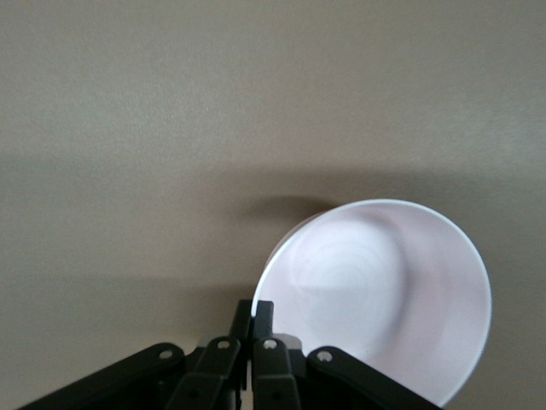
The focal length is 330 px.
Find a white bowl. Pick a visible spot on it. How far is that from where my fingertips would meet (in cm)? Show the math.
Where the fingertips would meet: pixel (254, 333), depth ≈ 16.4 cm
White bowl: pixel (378, 279), depth ≈ 19.4 cm
Ahead = object depth − fingertip depth = 19.4 − 16.4 = 3.0 cm
Right of the fingertips ≈ 7.1 cm
Down from the fingertips ≈ -2.1 cm
Straight-line distance = √(ahead² + right² + down²) = √(3.0² + 7.1² + (-2.1)²) = 8.0 cm
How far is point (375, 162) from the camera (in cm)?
18.9
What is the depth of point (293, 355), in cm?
11.9
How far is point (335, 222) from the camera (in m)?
0.183
